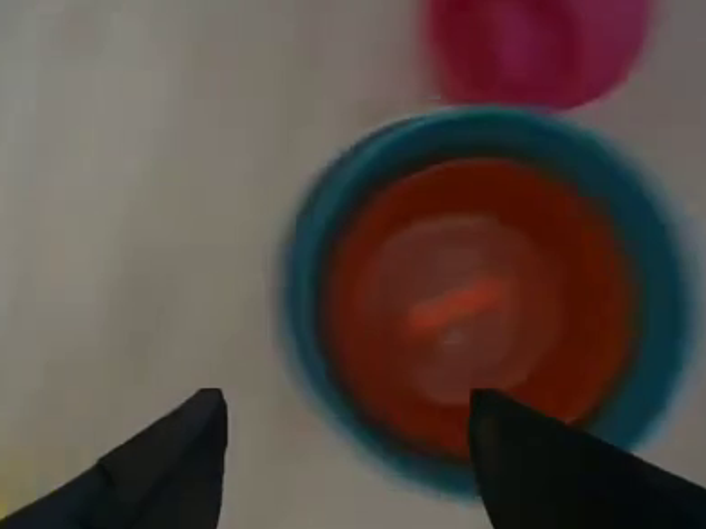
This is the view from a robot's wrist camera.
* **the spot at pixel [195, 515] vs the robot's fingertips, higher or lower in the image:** lower
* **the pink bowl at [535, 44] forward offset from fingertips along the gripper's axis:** 27 centimeters
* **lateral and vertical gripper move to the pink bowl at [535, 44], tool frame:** 12 centimeters to the right; 9 centimeters up
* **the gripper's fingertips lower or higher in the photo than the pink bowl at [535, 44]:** lower
